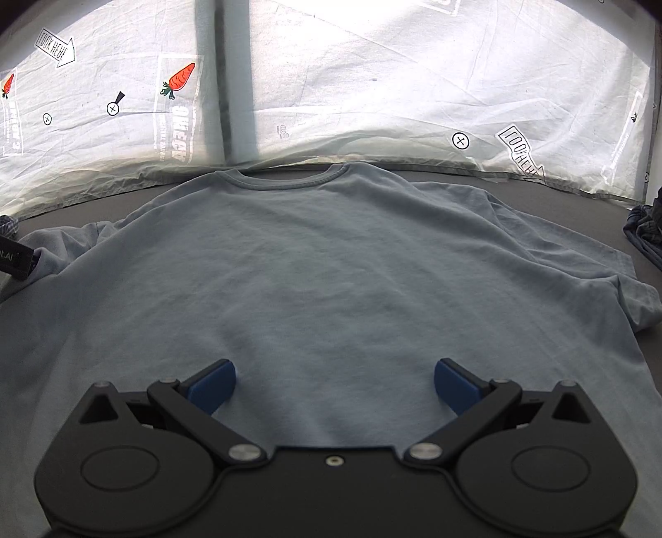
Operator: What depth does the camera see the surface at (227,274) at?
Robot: 22.1 cm
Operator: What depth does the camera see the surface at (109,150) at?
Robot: 40.8 cm
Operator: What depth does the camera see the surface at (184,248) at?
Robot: 25.4 cm
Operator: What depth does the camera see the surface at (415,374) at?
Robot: 15.3 cm
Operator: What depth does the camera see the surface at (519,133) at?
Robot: 40.7 cm
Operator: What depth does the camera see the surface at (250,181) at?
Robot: 36.8 cm
